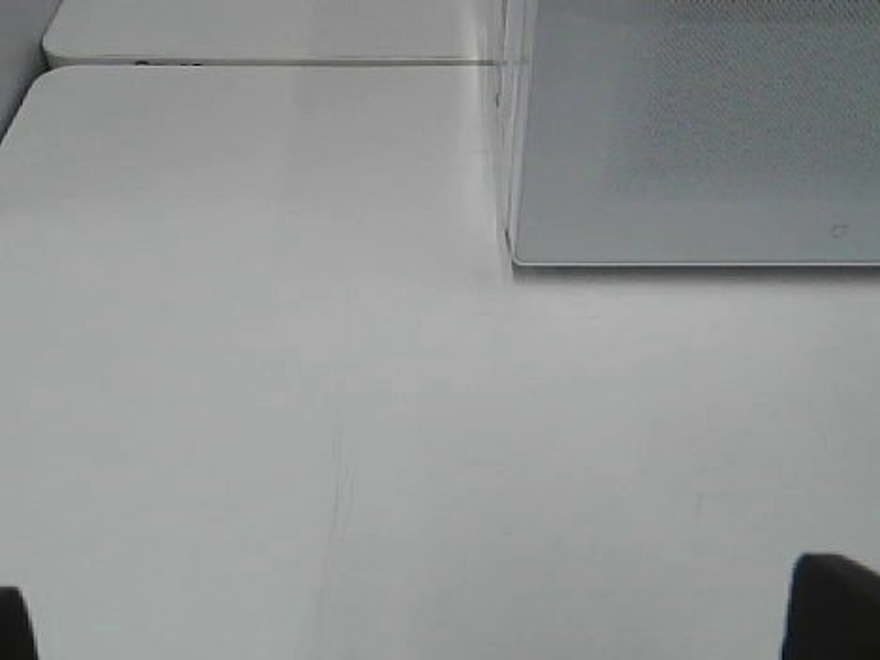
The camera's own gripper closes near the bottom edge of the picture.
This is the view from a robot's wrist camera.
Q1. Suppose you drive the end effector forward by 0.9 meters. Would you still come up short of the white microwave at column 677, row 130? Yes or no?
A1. no

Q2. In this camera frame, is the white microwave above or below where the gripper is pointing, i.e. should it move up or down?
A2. up

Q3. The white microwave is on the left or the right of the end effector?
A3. right

